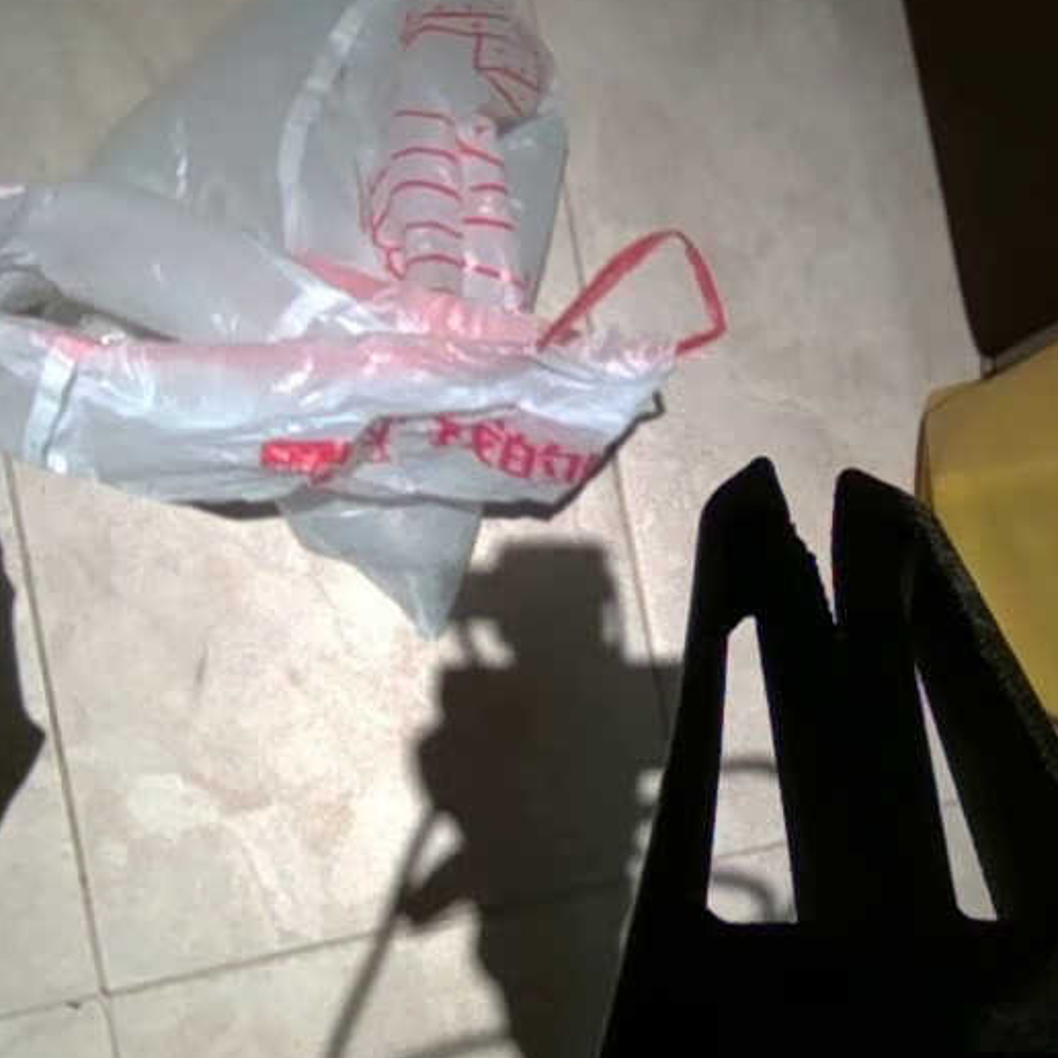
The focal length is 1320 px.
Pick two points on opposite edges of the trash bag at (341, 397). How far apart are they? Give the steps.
Physical size ~ 26.1 cm
Edges: (139, 108), (462, 570)
Size in the image = sqrt((462 - 139)**2 + (570 - 108)**2) = 564 px
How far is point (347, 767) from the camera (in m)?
0.694
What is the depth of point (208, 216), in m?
0.555
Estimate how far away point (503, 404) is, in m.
0.477
